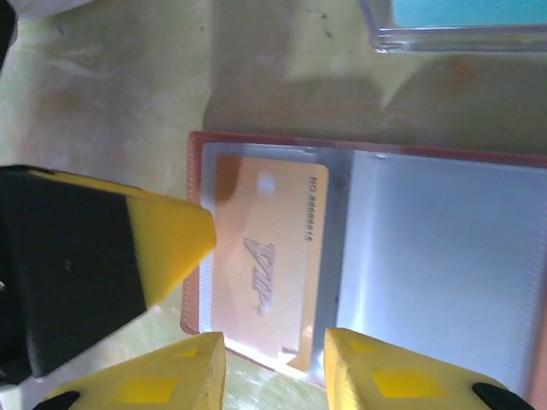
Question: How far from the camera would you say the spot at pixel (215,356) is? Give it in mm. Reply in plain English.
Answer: Roughly 79 millimetres from the viewpoint.

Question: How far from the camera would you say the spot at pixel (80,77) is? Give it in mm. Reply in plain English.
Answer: Roughly 233 millimetres from the viewpoint.

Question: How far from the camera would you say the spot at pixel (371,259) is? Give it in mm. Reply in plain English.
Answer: Roughly 131 millimetres from the viewpoint.

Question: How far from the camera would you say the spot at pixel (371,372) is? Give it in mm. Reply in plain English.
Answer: Roughly 69 millimetres from the viewpoint.

